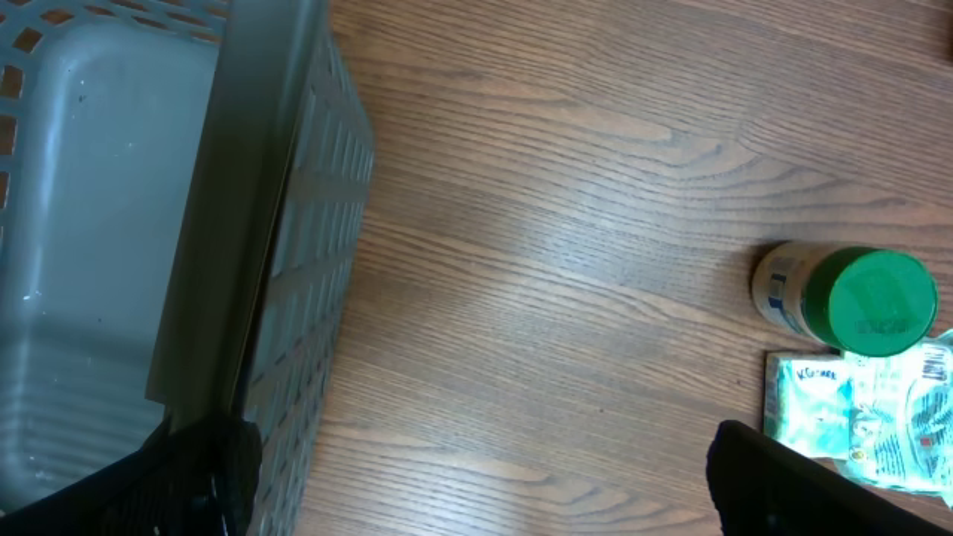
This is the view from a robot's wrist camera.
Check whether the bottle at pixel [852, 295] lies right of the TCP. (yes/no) Yes
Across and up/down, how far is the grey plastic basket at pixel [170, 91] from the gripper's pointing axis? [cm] Shift 22.4 cm left and 3.5 cm up.
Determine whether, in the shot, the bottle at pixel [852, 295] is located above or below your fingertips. In the shot, the bottle at pixel [852, 295] is above the fingertips.
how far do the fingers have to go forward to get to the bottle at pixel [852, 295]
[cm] Around 17.9 cm to go.
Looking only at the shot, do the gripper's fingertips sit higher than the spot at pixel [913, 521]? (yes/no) Yes.
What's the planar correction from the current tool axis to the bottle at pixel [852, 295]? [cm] Move the gripper 22.3 cm right and 6.8 cm down.
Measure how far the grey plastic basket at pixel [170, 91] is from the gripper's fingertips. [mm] It's 374 mm.
